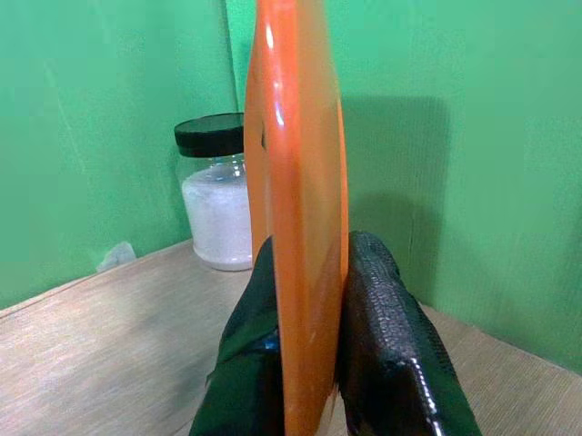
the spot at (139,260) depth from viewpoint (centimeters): 45.0
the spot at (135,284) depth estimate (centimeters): 40.8
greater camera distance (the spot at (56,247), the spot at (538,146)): spot at (56,247)
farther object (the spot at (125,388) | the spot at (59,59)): spot at (59,59)
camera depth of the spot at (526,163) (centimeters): 24.3
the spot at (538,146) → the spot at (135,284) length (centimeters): 39.4
